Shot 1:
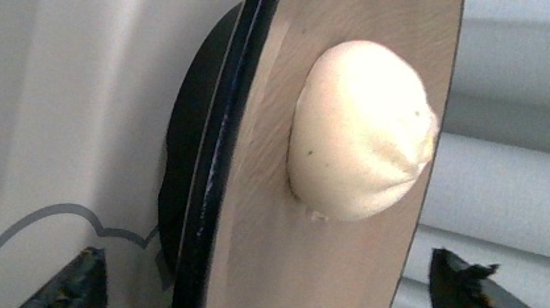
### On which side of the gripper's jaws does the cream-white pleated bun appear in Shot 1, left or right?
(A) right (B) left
(A) right

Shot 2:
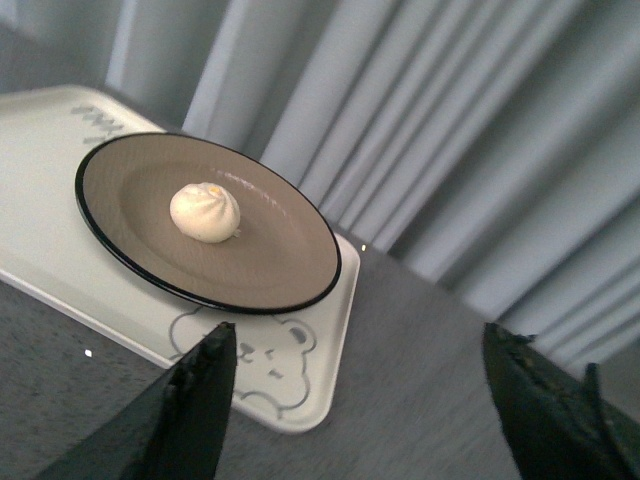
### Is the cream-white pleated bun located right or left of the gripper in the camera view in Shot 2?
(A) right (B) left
(B) left

